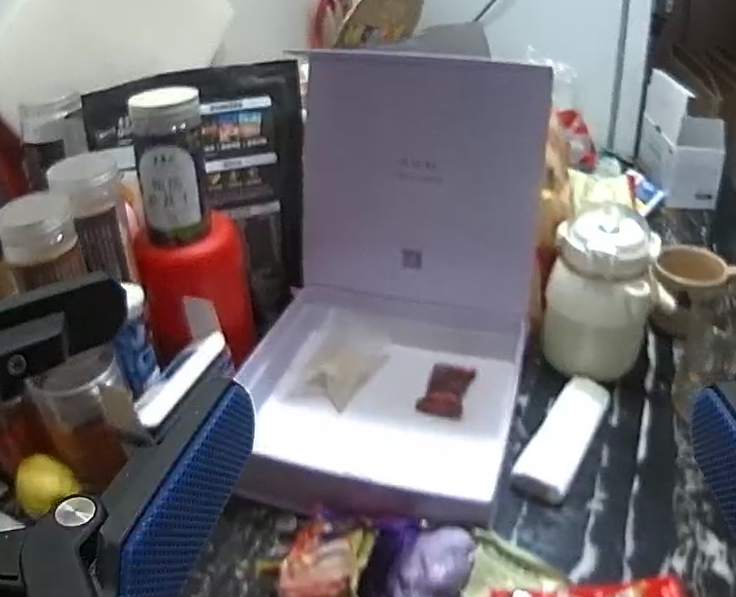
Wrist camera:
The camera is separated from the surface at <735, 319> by 43.8 cm.
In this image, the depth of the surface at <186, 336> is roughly 49.7 cm.
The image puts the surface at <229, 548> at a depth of 41.0 cm.
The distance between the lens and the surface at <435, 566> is 35.0 cm.
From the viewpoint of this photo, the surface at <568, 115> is 88.4 cm away.
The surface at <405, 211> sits 53.7 cm from the camera.
